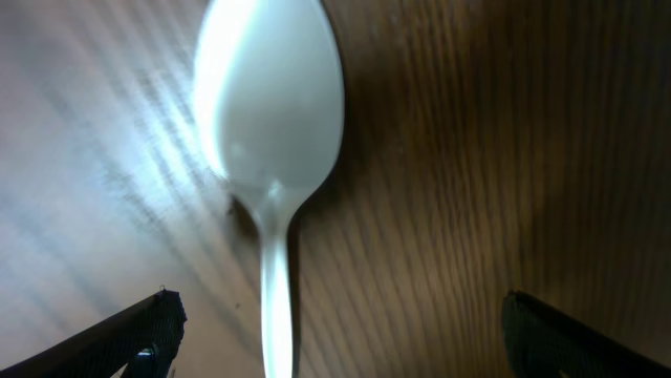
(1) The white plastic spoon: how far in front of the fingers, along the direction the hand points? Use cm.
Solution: Approximately 2.0cm
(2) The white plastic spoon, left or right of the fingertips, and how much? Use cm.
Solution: Left: 1.7cm
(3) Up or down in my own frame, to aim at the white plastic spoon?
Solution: Up
